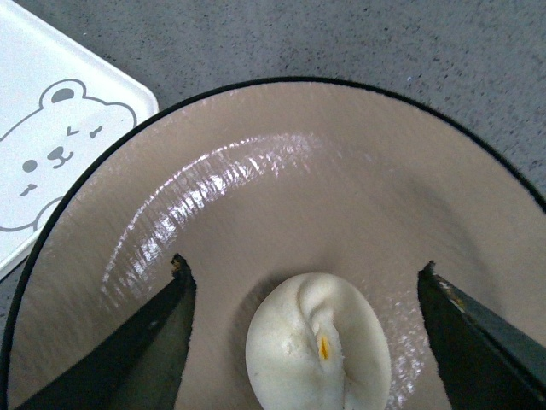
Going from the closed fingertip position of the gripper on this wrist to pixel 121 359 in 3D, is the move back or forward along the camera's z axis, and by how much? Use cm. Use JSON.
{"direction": "back", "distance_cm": 3.7}

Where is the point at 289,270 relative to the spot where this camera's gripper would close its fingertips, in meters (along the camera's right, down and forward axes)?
(-0.001, 0.007, 0.060)

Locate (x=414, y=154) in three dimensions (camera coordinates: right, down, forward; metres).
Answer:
(0.069, -0.027, 0.166)

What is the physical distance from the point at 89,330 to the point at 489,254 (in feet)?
0.564

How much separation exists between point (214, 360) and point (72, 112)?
8.46 inches

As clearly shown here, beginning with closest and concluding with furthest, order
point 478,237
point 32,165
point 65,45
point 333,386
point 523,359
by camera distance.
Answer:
point 523,359
point 333,386
point 478,237
point 32,165
point 65,45

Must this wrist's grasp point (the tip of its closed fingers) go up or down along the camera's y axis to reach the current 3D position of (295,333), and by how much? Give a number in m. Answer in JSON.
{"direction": "down", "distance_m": 0.023}

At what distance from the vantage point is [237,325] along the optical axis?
0.153 meters

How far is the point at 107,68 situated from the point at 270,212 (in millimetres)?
188

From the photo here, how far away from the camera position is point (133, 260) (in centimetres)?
16.0

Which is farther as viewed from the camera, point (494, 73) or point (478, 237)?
point (494, 73)

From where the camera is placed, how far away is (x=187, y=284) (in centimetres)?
9.1

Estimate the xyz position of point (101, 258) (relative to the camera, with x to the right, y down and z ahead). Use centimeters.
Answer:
(-7.8, 2.2, 15.4)

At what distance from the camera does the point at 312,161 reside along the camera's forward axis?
7.03 inches

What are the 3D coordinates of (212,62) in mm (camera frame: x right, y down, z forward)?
(-47, -115, 266)

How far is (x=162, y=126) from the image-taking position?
17.1cm

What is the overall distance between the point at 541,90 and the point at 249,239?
22.1 centimetres

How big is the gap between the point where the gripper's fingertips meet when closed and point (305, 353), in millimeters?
34

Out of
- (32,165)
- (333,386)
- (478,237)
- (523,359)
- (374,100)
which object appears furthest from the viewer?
(32,165)

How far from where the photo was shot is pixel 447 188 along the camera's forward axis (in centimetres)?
15.8

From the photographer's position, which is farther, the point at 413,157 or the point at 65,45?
the point at 65,45

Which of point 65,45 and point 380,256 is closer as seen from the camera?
point 380,256

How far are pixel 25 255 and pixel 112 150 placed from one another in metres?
0.091

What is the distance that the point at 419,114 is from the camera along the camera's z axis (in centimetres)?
16.6

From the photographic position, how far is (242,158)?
0.588ft

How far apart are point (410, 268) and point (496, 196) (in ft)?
0.158

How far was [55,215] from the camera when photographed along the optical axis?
0.151 metres
